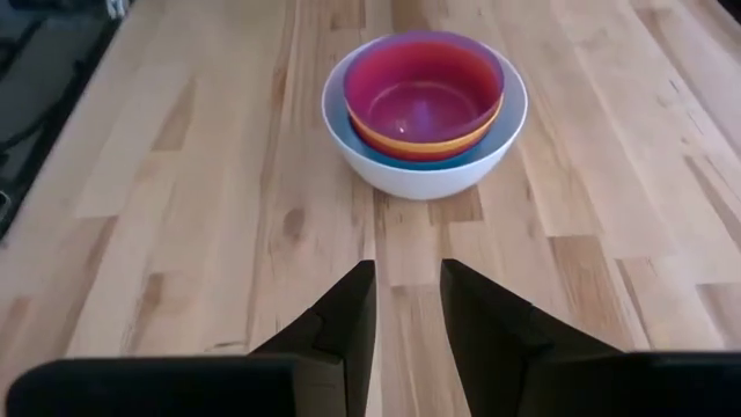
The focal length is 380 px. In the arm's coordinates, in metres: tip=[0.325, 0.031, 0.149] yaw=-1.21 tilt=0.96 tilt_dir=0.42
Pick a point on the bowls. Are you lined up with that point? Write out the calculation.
Bowls: at (423, 110)
Where the gripper would land if lowered vertically: (412, 379)
Gap right in the picture ~ 0.022 m
Gap up in the picture ~ 0.215 m
Picture right, in the arm's axes = (cos(yaw), sin(yaw)) = (cos(-1.21), sin(-1.21)) = (0.353, -0.936)
Picture up, in the arm's axes = (-sin(yaw), cos(yaw)) = (0.936, 0.353)
Move = gap right * picture right + gap up * picture up = 0.022 * (0.353, -0.936) + 0.215 * (0.936, 0.353) = (0.209, 0.055) m
Target = tip + move = (0.325, 0.031) + (0.209, 0.055) = (0.534, 0.086) m
Length of the move = sqrt(0.209**2 + 0.055**2) = 0.216 m
Lined up (within 0.02 m)? 0.216 >= 0.02, so no
